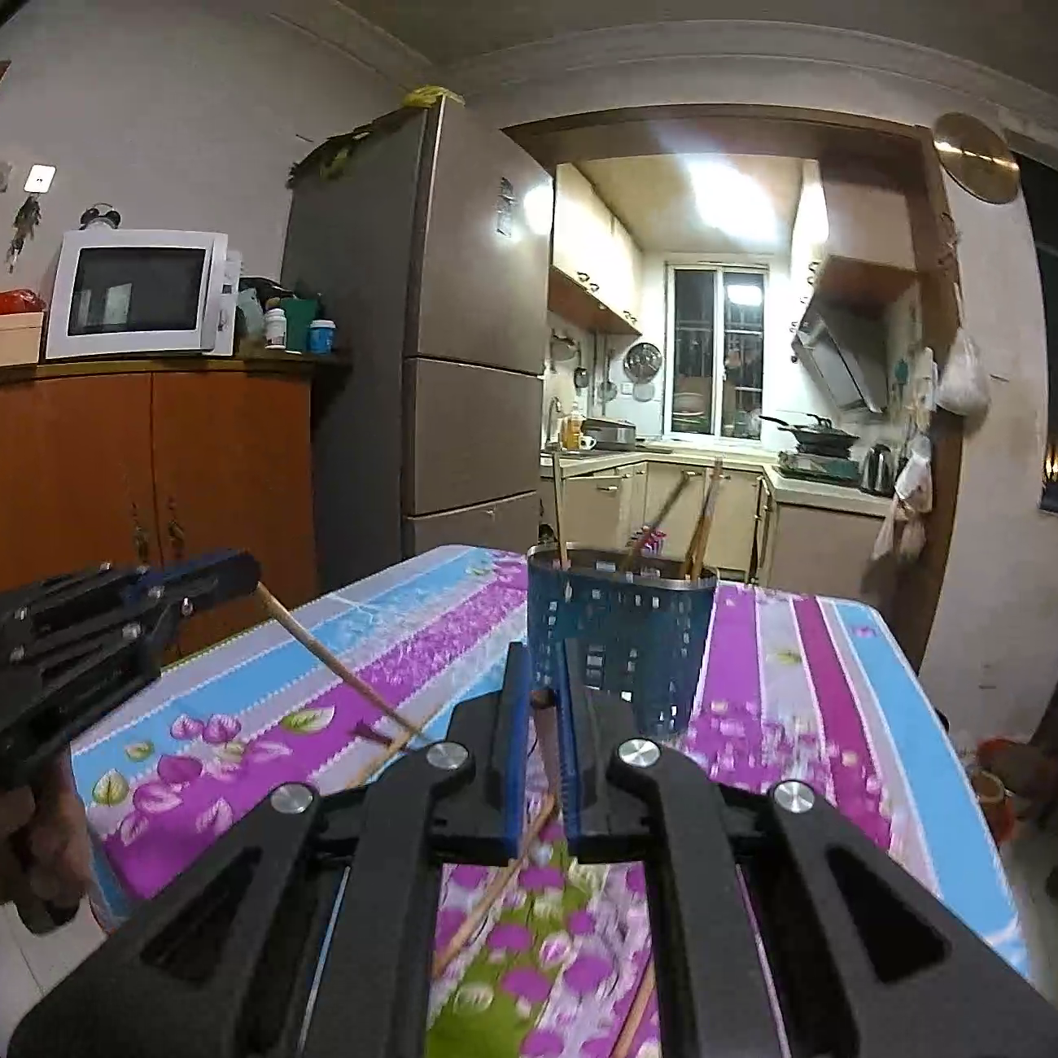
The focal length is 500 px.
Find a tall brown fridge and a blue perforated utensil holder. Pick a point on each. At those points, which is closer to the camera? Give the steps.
Tall brown fridge: at (425, 247), depth ≈ 92.3 cm
Blue perforated utensil holder: at (637, 626), depth ≈ 36.1 cm
Compare the depths: 36.1 < 92.3
Closer to the camera: blue perforated utensil holder
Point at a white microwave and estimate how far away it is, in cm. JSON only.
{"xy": [167, 313], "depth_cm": 64.1}
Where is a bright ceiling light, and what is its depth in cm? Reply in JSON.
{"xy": [732, 203], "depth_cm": 225.3}
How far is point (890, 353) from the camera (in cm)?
173.8
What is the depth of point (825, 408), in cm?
288.9
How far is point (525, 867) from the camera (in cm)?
25.3
